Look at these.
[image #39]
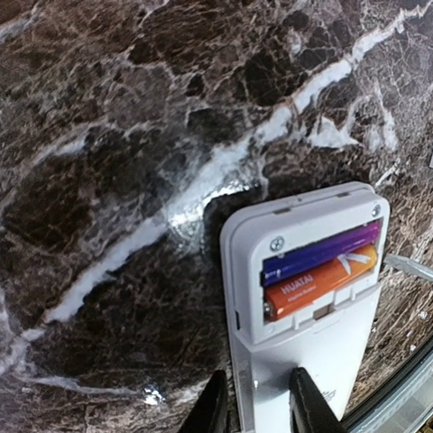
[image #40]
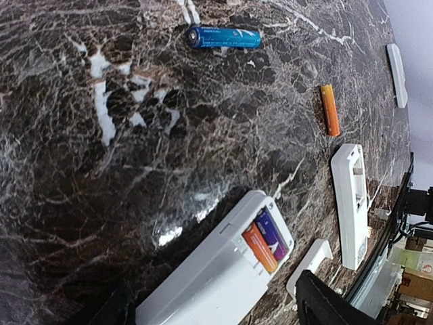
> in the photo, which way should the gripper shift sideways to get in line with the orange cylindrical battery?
Right.
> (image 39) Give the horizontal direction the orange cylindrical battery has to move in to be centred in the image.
Left.
